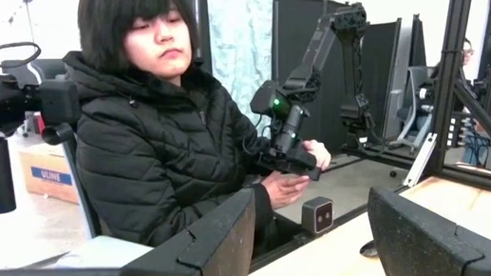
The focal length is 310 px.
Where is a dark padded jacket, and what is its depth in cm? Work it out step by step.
Pixel: (164, 164)
Edge pixels: (79, 172), (217, 80)
Span in the image = √((217 - 79)² + (172 - 80)²) = 166 px
Real span ≈ 31.1 cm
Distance from the camera = focal length × real span / span in the image = 310 × 31.1 / 166 = 58.1 cm
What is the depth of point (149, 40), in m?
0.515
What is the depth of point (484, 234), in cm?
52.1
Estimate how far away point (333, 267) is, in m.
0.418
